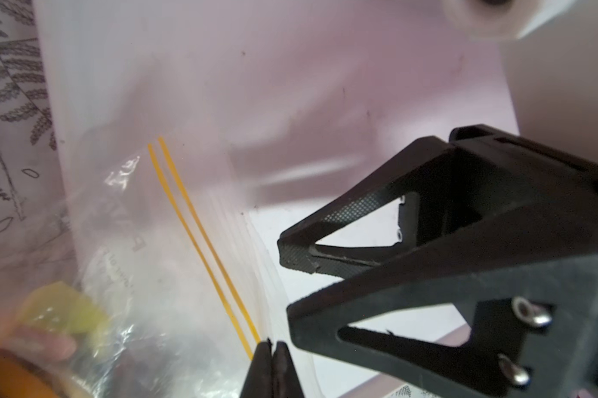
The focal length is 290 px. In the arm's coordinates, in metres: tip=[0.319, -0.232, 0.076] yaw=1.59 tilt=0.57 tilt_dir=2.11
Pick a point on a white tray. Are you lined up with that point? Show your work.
White tray: at (309, 38)
Spot straight below the gripper: (219, 275)
Offset right in the picture ≈ 0.050 m
Offset up in the picture ≈ 0.109 m
Picture right, in the arm's axes = (cos(yaw), sin(yaw)) = (cos(1.59), sin(1.59)) = (-0.019, 1.000)
Picture up, in the arm's axes = (-sin(yaw), cos(yaw)) = (-1.000, -0.019)
Move = offset right × picture right + offset up × picture up = 0.050 × (-0.019, 1.000) + 0.109 × (-1.000, -0.019) = (-0.110, 0.048) m
New position = tip + move = (0.319, -0.232) + (-0.110, 0.048) = (0.209, -0.184) m
Distance to move = √((-0.110)² + 0.048²) = 0.120 m
Lined up (within 0.02 m)? 0.120 ≥ 0.02, so no
